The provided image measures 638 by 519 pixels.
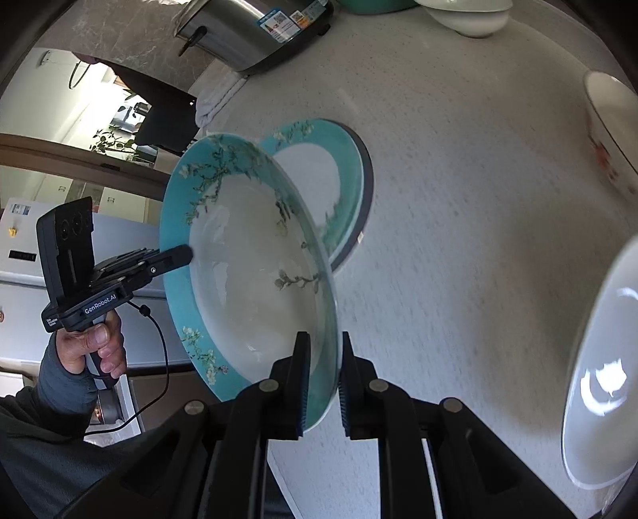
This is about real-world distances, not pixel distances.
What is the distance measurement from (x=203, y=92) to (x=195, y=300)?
1.798 feet

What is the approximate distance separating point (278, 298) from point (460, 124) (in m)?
0.217

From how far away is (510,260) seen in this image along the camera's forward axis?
0.138 meters

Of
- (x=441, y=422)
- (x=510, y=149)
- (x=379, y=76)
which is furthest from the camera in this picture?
(x=379, y=76)

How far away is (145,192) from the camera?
102.6 cm

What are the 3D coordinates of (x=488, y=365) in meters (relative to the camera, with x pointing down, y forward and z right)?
(0.065, 0.140, 0.124)

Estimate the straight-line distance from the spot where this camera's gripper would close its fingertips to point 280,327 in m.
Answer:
0.044

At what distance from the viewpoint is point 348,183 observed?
0.212 meters

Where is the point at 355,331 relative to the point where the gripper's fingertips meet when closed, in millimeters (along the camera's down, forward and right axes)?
(11, 77, 29)

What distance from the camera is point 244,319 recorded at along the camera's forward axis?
0.605 feet

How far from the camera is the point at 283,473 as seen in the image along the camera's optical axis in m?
0.235

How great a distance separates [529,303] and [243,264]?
0.700 feet

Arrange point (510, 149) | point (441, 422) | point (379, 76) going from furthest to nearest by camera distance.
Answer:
point (379, 76) → point (510, 149) → point (441, 422)

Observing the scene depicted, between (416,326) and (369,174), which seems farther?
(369,174)

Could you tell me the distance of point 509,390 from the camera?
5.00 inches

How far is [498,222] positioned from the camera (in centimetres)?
14.7

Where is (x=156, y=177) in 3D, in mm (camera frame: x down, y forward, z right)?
(-533, 1035, -878)

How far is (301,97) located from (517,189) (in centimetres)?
29.6

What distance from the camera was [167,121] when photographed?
1.167 meters

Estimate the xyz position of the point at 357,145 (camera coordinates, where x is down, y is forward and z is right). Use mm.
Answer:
(-131, 219, 37)

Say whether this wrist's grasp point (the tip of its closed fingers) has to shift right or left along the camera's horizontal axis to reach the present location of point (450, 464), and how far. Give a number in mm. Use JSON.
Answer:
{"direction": "right", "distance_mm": 35}

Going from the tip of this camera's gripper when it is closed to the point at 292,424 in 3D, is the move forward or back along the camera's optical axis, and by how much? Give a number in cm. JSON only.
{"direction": "back", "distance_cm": 6.0}

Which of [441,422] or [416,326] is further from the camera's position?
[416,326]

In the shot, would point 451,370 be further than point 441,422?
Yes

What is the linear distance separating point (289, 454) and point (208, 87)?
0.729 meters

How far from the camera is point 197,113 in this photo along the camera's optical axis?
0.432 meters

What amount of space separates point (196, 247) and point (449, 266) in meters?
0.213
